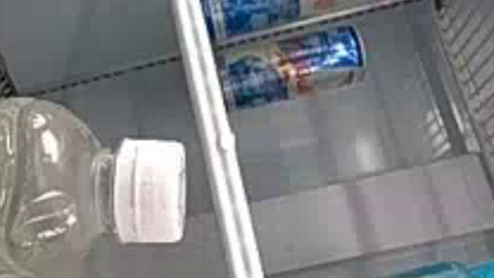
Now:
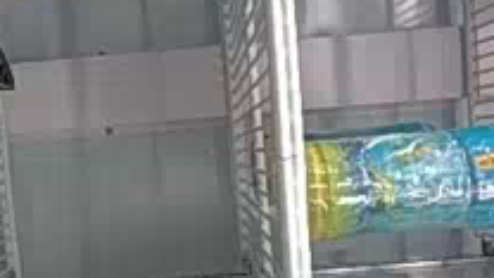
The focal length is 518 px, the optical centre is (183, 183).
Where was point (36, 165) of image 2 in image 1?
out of view
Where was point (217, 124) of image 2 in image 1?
out of view
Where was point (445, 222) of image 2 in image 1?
out of view
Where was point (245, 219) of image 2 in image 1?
out of view
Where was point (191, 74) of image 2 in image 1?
[201, 241]
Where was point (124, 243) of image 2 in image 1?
out of view
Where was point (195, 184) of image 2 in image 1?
out of view
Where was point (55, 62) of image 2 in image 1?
hidden
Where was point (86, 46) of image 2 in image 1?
hidden
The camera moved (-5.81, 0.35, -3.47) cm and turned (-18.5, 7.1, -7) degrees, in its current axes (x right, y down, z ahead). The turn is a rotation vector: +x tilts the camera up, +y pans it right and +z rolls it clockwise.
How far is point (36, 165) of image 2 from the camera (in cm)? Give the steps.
Same point in image 1: out of view, so can't triangulate
Estimated depth ≈ 63.2 cm
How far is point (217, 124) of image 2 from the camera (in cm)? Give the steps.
Same point in image 1: out of view, so can't triangulate
Estimated depth ≈ 63.3 cm
